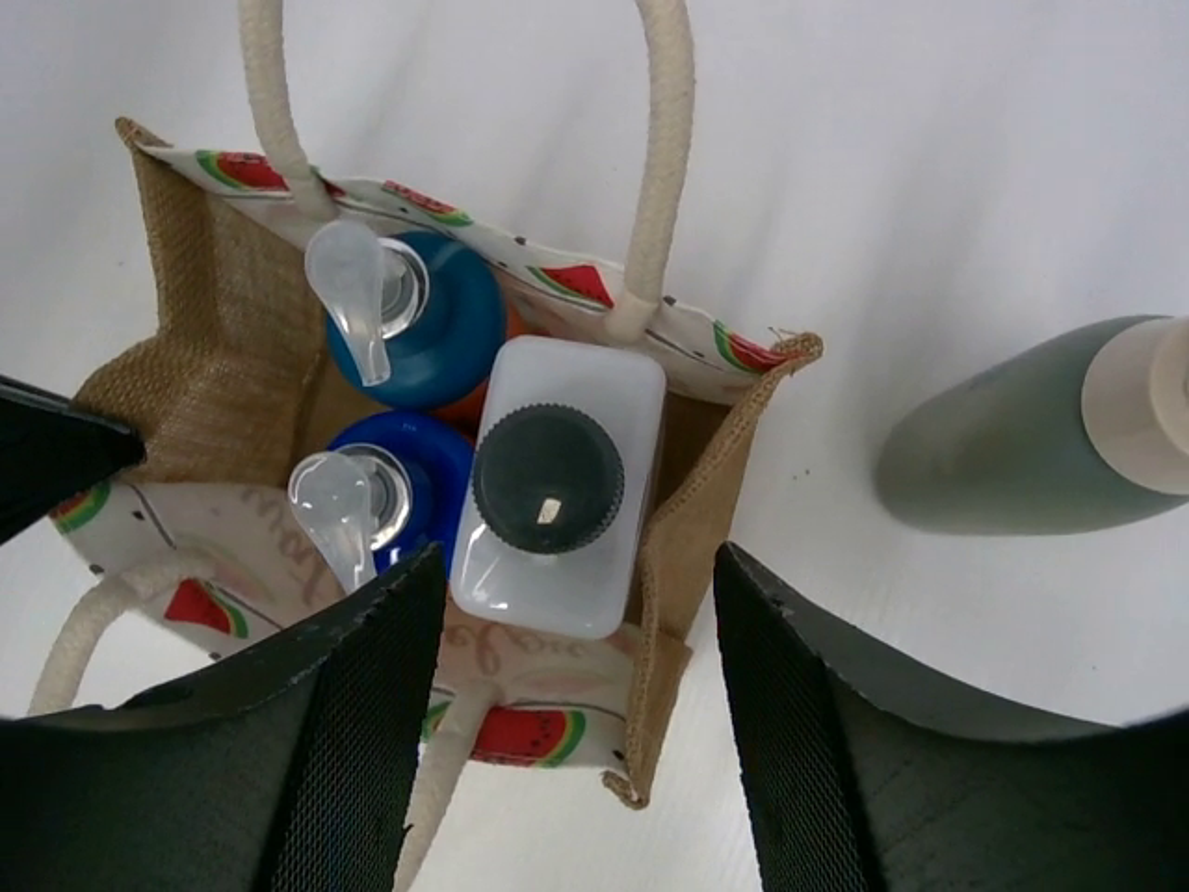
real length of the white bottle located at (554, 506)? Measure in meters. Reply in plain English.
The longest side of the white bottle located at (554, 506) is approximately 0.073 meters.

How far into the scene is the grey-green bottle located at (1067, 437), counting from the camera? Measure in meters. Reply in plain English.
Looking through the camera, the grey-green bottle located at (1067, 437) is about 0.206 meters away.

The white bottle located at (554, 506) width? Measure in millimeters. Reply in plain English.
For the white bottle located at (554, 506), the width is 44 millimeters.

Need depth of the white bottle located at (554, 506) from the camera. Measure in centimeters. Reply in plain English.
Seen from the camera, the white bottle located at (554, 506) lies at a depth of 16.9 centimeters.

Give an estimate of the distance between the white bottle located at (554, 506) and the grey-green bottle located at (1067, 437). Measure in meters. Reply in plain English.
The direct distance between the white bottle located at (554, 506) and the grey-green bottle located at (1067, 437) works out to 0.150 meters.

